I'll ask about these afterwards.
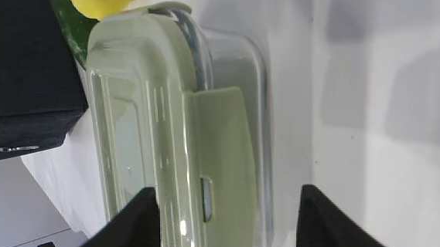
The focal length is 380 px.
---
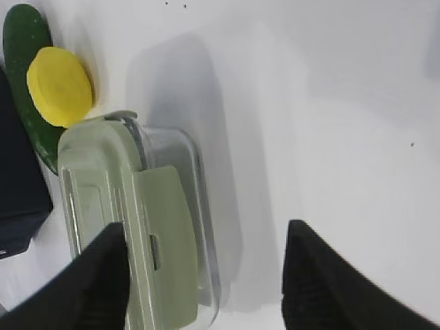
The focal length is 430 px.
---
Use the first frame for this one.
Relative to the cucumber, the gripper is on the right.
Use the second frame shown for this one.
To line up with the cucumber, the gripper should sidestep left.
